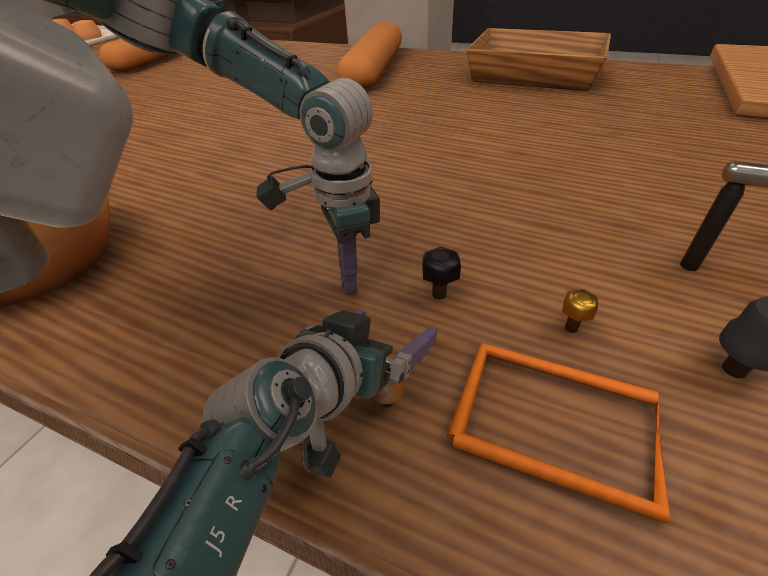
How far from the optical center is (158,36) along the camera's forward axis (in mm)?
415

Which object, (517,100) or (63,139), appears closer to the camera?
(63,139)

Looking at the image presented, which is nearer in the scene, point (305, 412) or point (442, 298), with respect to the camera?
point (305, 412)

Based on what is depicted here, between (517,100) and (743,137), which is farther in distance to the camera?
(517,100)

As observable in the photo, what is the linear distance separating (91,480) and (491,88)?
1.649 m

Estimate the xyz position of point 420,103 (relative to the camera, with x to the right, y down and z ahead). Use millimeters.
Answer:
(97, -490, 1116)

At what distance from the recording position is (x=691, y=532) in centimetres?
35.1

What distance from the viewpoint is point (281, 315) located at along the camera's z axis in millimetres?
559

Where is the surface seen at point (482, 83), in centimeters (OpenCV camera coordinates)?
(28.4, -59.0, 121.3)

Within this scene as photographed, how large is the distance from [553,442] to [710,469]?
138mm

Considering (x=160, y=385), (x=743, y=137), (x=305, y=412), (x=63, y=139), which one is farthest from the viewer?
(x=743, y=137)

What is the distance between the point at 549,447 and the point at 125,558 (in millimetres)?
359

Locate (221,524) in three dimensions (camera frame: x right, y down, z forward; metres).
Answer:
(-0.079, 0.115, 0.204)

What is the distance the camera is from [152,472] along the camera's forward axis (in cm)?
103.5

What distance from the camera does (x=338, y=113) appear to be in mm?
395

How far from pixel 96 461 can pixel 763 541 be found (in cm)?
158.8

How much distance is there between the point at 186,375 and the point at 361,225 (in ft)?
0.886

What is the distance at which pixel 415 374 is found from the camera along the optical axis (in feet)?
1.574

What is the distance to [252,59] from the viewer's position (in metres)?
0.411

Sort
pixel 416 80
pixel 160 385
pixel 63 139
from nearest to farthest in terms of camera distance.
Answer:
pixel 63 139, pixel 160 385, pixel 416 80

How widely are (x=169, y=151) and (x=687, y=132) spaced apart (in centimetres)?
115.2

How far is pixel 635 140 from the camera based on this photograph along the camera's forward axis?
2.941 ft

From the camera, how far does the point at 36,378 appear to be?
500 millimetres
